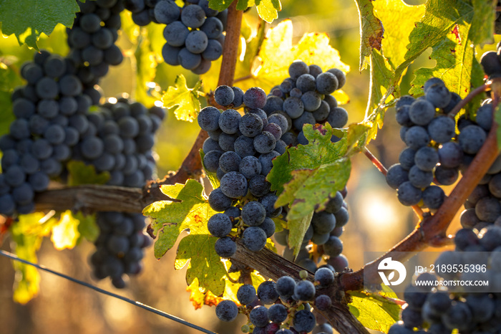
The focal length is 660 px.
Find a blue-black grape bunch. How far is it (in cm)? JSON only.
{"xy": [127, 168], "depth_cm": 55.5}
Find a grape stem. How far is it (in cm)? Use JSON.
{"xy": [384, 173], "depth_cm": 33.8}
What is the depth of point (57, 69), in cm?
49.7
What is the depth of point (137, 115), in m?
0.550
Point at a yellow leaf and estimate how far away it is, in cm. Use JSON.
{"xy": [65, 231], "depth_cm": 56.2}
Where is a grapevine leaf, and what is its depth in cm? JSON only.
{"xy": [279, 57], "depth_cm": 42.3}
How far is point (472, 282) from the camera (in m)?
0.282
